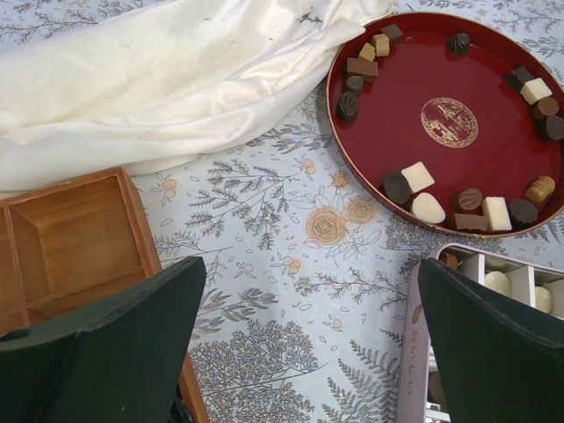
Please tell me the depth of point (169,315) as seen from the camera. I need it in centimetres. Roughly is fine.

12cm.

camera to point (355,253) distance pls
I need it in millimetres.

360mm.

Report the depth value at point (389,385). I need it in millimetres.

314mm.

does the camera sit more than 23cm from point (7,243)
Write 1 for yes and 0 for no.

1

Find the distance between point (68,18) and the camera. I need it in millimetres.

445mm.

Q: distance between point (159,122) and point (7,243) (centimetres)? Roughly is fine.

16cm.

